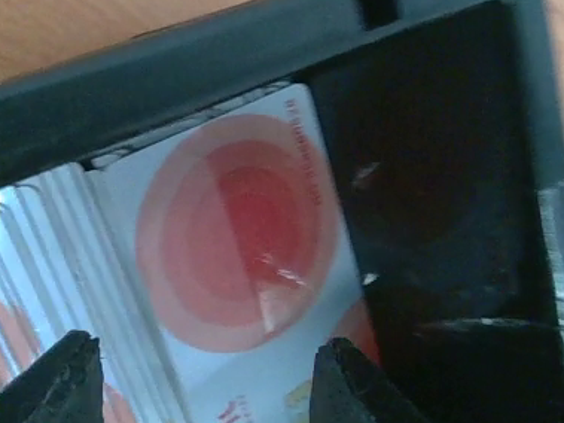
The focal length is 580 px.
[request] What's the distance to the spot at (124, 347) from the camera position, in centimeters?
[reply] Estimated at 13.0cm.
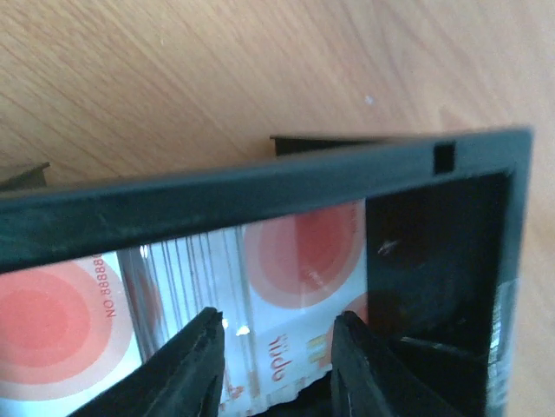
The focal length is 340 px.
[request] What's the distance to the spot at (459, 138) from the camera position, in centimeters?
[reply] Estimated at 7.4cm.
